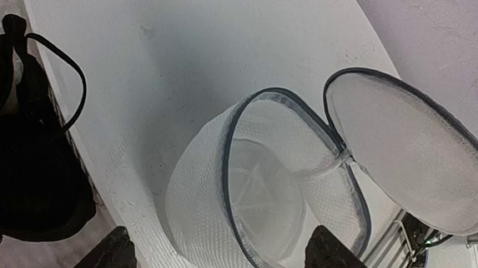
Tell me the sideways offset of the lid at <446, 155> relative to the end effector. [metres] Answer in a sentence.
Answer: The left-right offset of the lid at <446, 155> with respect to the end effector is 0.116 metres right.
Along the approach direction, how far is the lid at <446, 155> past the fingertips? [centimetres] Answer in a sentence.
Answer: Measured along the approach axis, the fingertips are short of the lid at <446, 155> by 2.9 centimetres.
